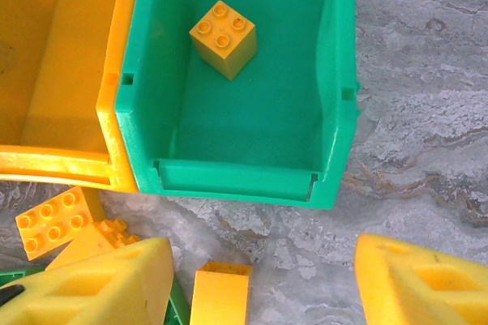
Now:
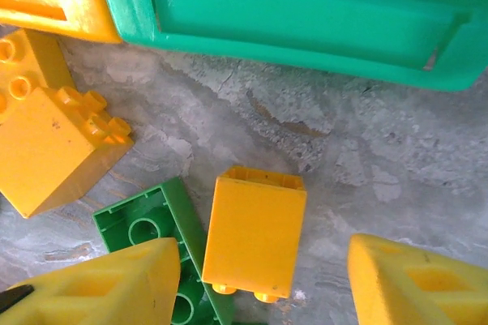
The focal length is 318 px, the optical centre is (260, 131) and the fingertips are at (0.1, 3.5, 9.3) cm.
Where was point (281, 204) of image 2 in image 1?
[234, 285]
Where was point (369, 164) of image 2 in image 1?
[294, 254]
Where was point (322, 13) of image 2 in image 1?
[247, 177]
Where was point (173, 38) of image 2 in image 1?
[170, 191]
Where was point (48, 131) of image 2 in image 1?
[95, 249]
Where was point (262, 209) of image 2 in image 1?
[223, 289]
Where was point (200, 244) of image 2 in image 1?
[187, 318]
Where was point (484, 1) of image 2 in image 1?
[322, 169]
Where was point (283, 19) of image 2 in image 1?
[228, 180]
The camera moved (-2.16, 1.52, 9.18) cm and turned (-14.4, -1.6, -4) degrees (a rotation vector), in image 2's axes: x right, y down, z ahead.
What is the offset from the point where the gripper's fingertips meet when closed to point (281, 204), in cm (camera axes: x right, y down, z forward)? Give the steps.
Match in image 1: (234, 285)
Lens distortion: small
Corrected for the turn = (234, 285) rotated by (14.4, 1.6, 4) degrees = (238, 194)
Disparity in x = 238 − 281 = -43 px
Pixels from centre = 238 − 260 = -22 px
Depth = (focal length × move right − pixels from centre × move ahead) / disparity = (318 × (-2.16) − (-22) × 9.18) / (-43) = (-686.88 − (-201.96)) / (-43) = -484.92 / (-43) = 11.3 cm
Right of the camera = (x − centre x) × depth / focal length = (281 − 260) × 11.3 / 318 = 0.7 cm
Down from the camera = (y − centre y) × depth / focal length = (204 − 131) × 11.3 / 318 = 2.6 cm
From the fingertips = (right, down, depth) − fingertips = (0.7, 2.6, 11.3) − (0.1, 3.5, 9.3) = (0.6, -0.9, 2.0) cm
Is that point where the fingertips would close? no
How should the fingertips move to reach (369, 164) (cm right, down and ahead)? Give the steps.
Match in image 1: (294, 254)
Lens distortion: small
Corrected for the turn = (294, 254) rotated by (14.4, 1.6, 4) degrees = (295, 171)
Disparity in x = 295 − 369 = -74 px
Pixels from centre = 295 − 260 = 35 px
Depth = (focal length × move right − pixels from centre × move ahead) / disparity = (318 × (-2.16) − 35 × 9.18) / (-74) = (-686.88 − 321.3) / (-74) = -1008.18 / (-74) = 13.6 cm
Right of the camera = (x − centre x) × depth / focal length = (369 − 260) × 13.6 / 318 = 4.7 cm
Down from the camera = (y − centre y) × depth / focal length = (164 − 131) × 13.6 / 318 = 1.4 cm
From the fingertips = (right, down, depth) − fingertips = (4.7, 1.4, 13.6) − (0.1, 3.5, 9.3) = (4.6, -2.1, 4.3) cm
Is that point where the fingertips would close? no
